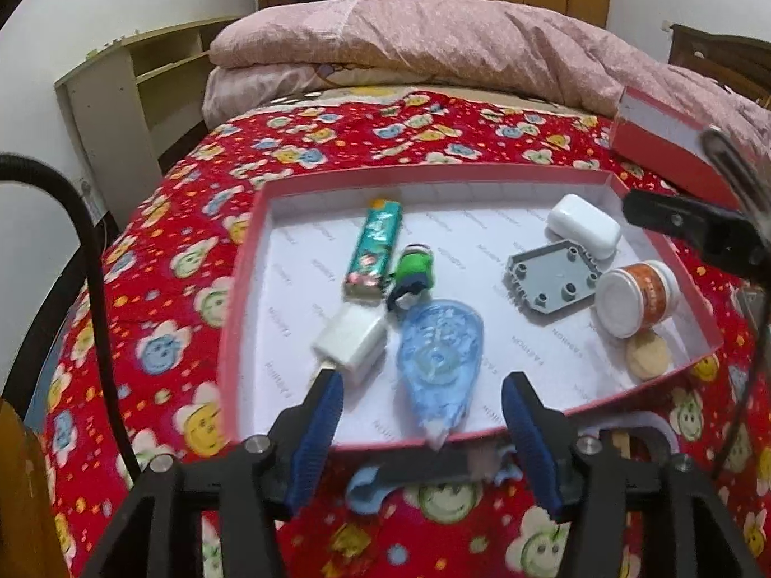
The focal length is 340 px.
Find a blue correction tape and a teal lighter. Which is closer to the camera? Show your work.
Blue correction tape: at (439, 354), depth ≈ 14.7 cm
Teal lighter: at (375, 251), depth ≈ 20.3 cm
Compare the depths: 14.7 < 20.3
Closer to the camera: blue correction tape
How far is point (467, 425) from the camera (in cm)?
15.5
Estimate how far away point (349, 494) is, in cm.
11.4
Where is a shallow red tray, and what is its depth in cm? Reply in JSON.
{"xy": [241, 298], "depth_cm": 16.4}
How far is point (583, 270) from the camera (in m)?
0.214
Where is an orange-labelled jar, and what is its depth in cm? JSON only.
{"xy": [639, 298], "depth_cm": 16.0}
